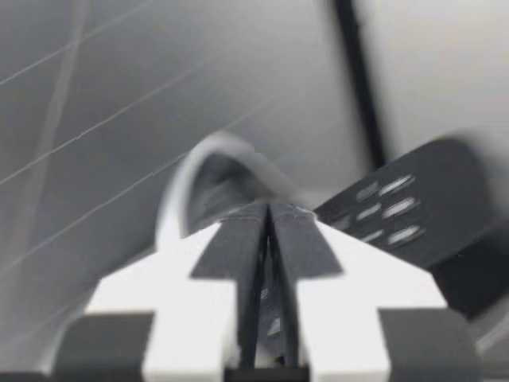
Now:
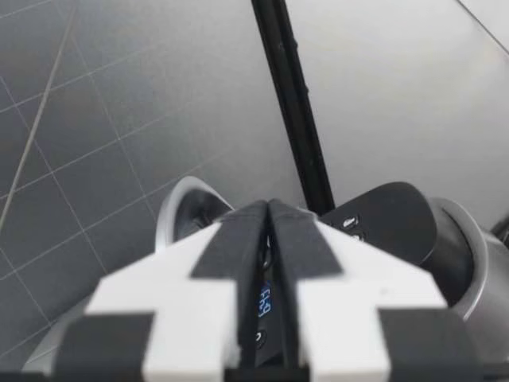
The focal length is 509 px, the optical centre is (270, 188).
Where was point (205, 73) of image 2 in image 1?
[242, 13]
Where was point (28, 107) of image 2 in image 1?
[48, 66]
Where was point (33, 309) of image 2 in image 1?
[77, 275]
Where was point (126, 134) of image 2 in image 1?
[158, 88]
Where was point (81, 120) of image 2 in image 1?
[107, 76]
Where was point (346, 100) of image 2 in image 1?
[408, 33]
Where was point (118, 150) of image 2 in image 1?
[151, 106]
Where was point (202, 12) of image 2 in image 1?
out of view
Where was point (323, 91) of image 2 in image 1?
[380, 24]
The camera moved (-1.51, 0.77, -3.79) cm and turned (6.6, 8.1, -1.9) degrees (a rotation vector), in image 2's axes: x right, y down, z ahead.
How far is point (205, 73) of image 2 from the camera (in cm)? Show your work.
Same point in image 1: (242, 13)
Lens distortion: small
Without the rotation = (242, 13) rotated by (-6.6, -8.1, 1.9) degrees = (176, 72)
Shift in x = 176 - 205 = -29 px
Pixels from centre = 176 - 270 = -94 px
Depth = (focal length * move right - pixels from centre * move ahead) / shift = (509 * (-1.51) - (-94) * (-3.79)) / (-29) = (-768.59 - 356.26) / (-29) = -1124.85 / (-29) = 38.8 cm
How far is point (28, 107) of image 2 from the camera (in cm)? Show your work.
Same point in image 1: (48, 66)
Lens distortion: small
Without the rotation = (48, 66) rotated by (-6.6, -8.1, 1.9) degrees = (-34, 111)
Shift in x = -34 - 28 = -62 px
Pixels from centre = -34 - 270 = -304 px
Depth = (focal length * move right - pixels from centre * move ahead) / shift = (509 * (-1.51) - (-304) * (-3.79)) / (-62) = (-768.59 - 1152.16) / (-62) = -1920.75 / (-62) = 31.0 cm
